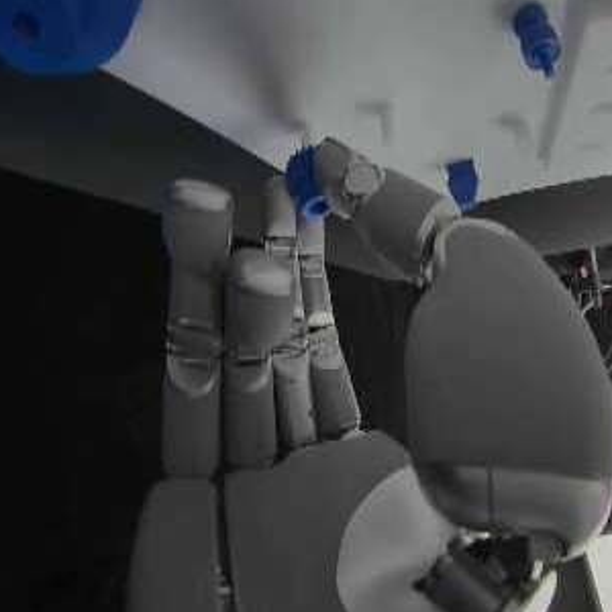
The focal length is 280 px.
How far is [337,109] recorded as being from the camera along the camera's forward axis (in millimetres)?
116

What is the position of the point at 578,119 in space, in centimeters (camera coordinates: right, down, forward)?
(13.6, -7.6, 8.0)

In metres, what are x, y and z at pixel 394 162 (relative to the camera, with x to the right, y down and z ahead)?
(0.054, -0.073, 0.157)

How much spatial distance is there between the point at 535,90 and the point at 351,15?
0.092 meters

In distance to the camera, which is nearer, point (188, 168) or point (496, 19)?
point (496, 19)

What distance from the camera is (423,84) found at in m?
0.095

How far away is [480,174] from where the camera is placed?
163 millimetres

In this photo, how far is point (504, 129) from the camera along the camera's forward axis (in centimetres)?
11.2

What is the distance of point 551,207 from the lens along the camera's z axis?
0.697 ft

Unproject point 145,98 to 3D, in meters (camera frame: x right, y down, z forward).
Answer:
(-0.080, -0.075, 0.107)

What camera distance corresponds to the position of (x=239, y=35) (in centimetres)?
7.9

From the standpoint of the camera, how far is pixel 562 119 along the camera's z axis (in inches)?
3.33

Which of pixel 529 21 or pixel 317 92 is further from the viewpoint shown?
pixel 317 92

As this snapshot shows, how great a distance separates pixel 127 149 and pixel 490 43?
0.197m

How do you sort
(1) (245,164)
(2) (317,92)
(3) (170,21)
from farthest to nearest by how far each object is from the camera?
(1) (245,164)
(2) (317,92)
(3) (170,21)

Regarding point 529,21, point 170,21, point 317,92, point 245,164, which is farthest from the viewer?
point 245,164

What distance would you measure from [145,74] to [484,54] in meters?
0.138

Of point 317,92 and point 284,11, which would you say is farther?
point 317,92

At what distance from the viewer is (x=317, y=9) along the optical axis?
0.226 feet

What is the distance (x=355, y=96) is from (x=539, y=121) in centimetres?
10.3

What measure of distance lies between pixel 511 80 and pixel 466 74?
2.2 centimetres

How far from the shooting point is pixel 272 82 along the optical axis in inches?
3.97
